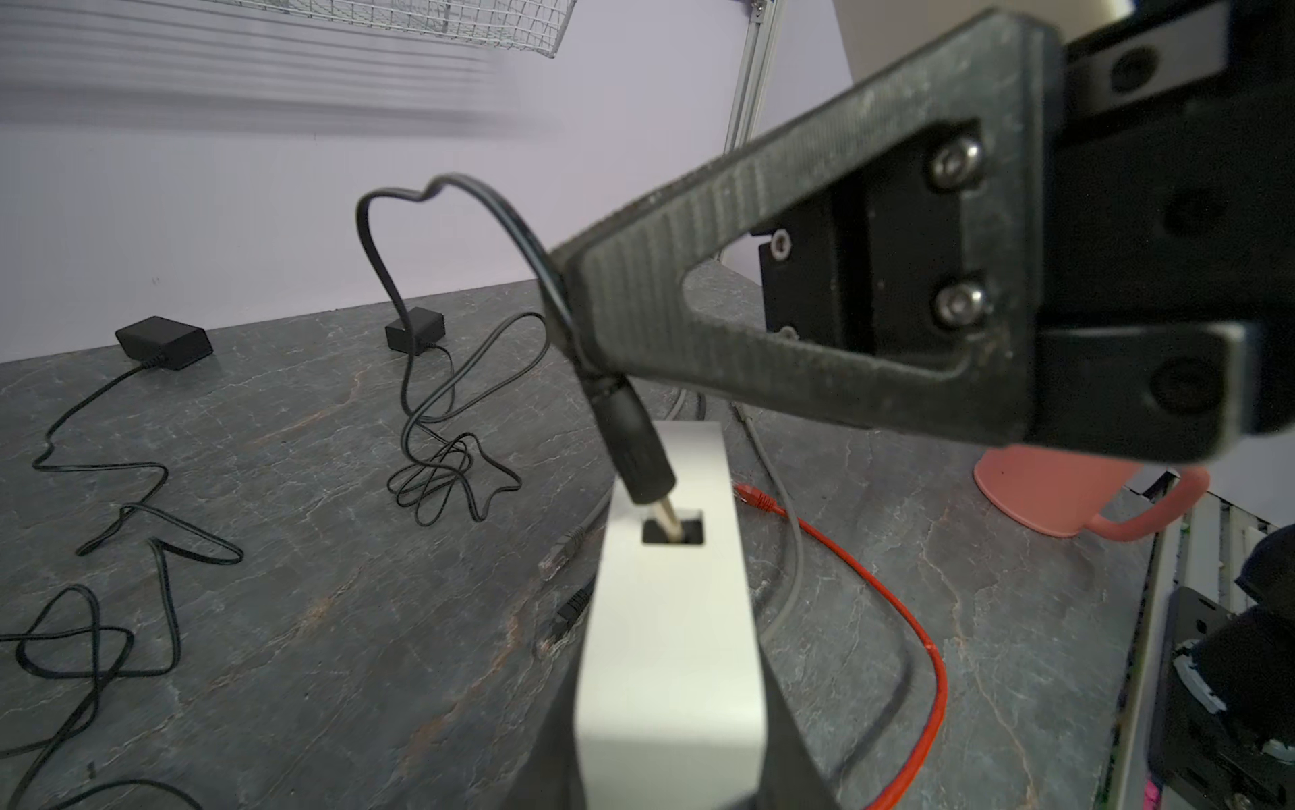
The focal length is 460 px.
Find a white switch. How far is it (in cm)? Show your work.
Pixel: (666, 632)
Edge pixels: (588, 615), (753, 615)
Span in pixels = 753 - 588 = 165 px
Physical span: about 2.3 cm
Depth = focal length * physical span / span in pixels = 460 * 2.3 / 165 = 6.4 cm
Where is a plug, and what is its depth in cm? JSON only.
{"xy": [635, 449], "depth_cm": 7.1}
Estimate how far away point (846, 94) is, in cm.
6.8
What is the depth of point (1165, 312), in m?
0.07
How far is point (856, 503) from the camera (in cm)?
41.1
